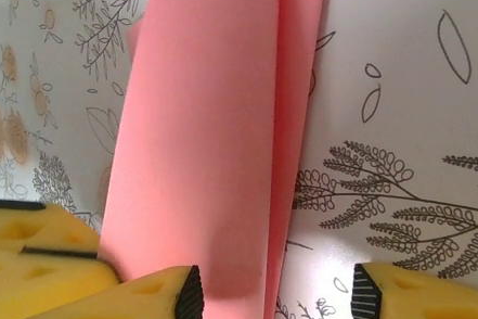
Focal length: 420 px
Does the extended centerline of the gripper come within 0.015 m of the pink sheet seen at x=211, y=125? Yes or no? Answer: No.
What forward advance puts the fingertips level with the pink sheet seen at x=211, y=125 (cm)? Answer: 1 cm.
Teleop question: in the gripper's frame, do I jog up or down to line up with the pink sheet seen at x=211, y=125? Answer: Up.
